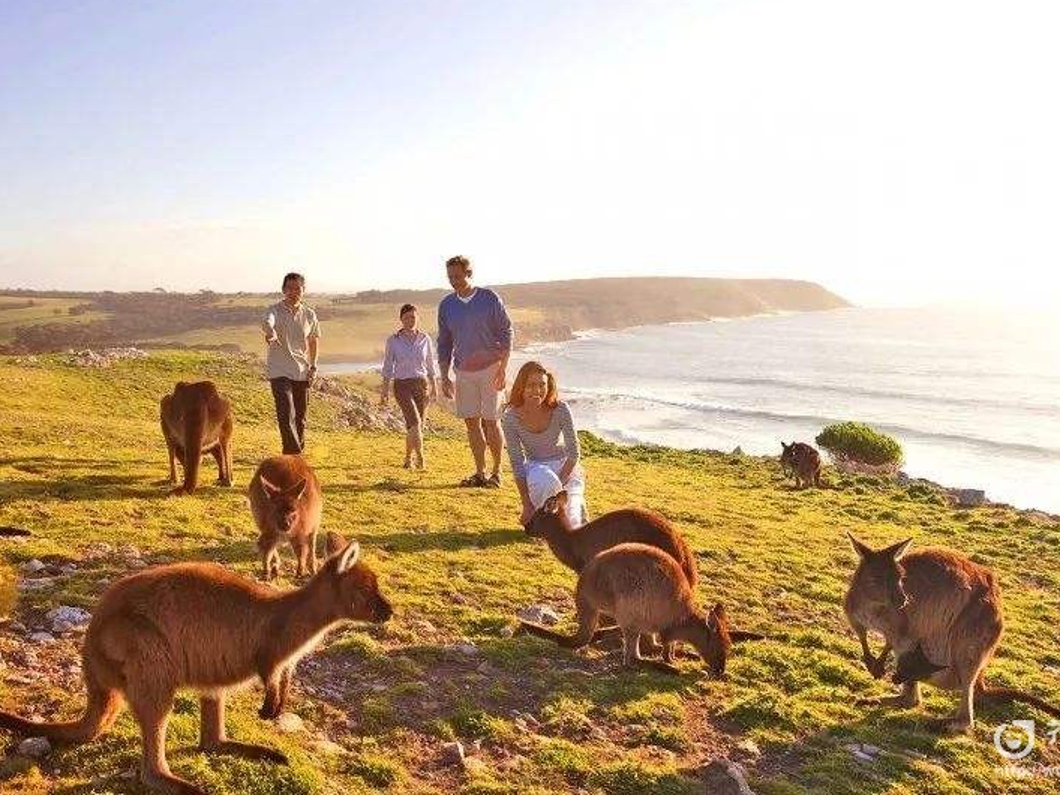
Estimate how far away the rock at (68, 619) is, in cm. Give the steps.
Edges: (46, 617), (90, 617)
Real span ≈ 36.6 cm
Apparent span = 90 - 46 = 44 px
Focal length ≈ 730 px
Distance from the camera = focal length · real span / apparent span = 730 · 36.6 / 44 = 607.2 cm
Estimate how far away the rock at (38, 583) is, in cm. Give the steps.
Edges: (18, 585), (54, 583)
Real span ≈ 33.0 cm
Apparent span = √((54 - 18)² + (585 - 583)²) = 36 px
Distance from the camera = focal length · real span / apparent span = 730 · 33.0 / 36 = 669.2 cm
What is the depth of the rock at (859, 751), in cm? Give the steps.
Edges: (846, 749), (877, 750)
Real span ≈ 24.1 cm
Apparent span = √((877 - 846)² + (750 - 749)²) = 31 px
Distance from the camera = focal length · real span / apparent span = 730 · 24.1 / 31 = 567.5 cm
